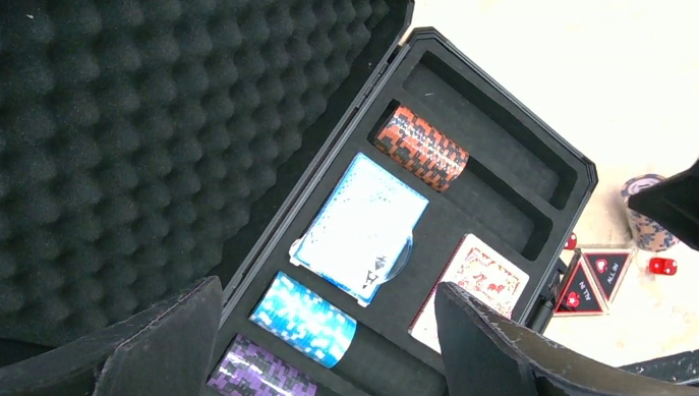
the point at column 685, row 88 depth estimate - 0.489 m.
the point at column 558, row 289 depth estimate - 0.412 m.
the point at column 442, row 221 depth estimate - 0.343 m.
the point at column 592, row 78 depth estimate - 0.457 m.
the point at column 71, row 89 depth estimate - 0.197 m.
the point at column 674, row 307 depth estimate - 0.466 m.
